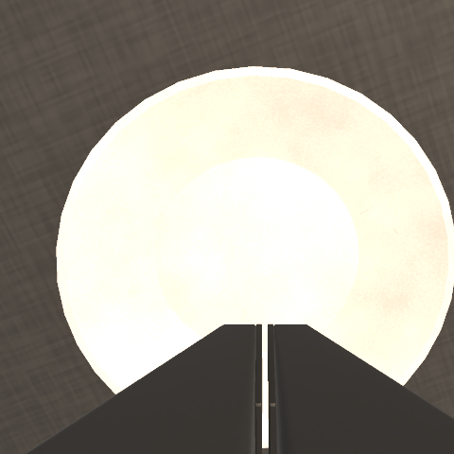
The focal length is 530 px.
(1) My fingers need to get to the spot at 12,17. Left or right, up or down, forward or back, by how much each?
Options: left by 9.2 centimeters, down by 5.7 centimeters, forward by 12.2 centimeters | right by 9.2 centimeters, down by 5.7 centimeters, forward by 12.2 centimeters | right by 9.2 centimeters, up by 5.7 centimeters, forward by 12.2 centimeters | left by 9.2 centimeters, up by 5.7 centimeters, forward by 12.2 centimeters
Solution: left by 9.2 centimeters, up by 5.7 centimeters, forward by 12.2 centimeters
(2) How far forward must the end effector still travel before its fingertips draw even with the plate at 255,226?
Options: 10.9 centimeters | 27.5 centimeters | 6.8 centimeters | 17.3 centimeters
Solution: 10.9 centimeters
(3) Which way, and how far, should the hand shift sideways to be centered on the plate in cm?
Solution: Left by 0.3 centimeters
